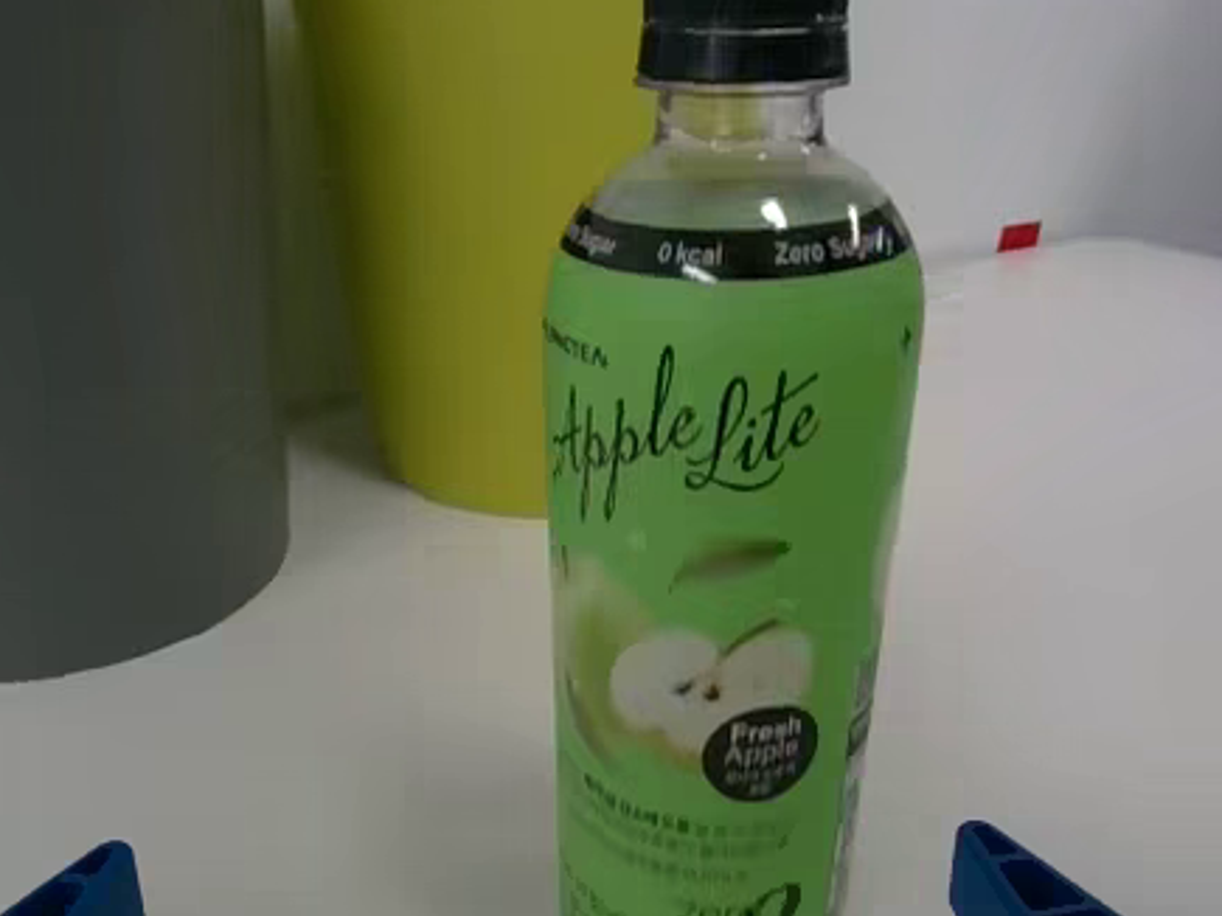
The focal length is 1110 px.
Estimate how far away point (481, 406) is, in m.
0.42
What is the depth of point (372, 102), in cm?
37.5
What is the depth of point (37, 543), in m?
0.33
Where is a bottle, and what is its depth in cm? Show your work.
Position in the image: (728, 490)
Edge pixels: (549, 477), (903, 477)
Span in pixels = 903 - 549 = 354 px
Real span ~ 5.8 cm
Distance from the camera = focal length * real span / span in pixels = 1110 * 5.8 / 354 = 18.2 cm
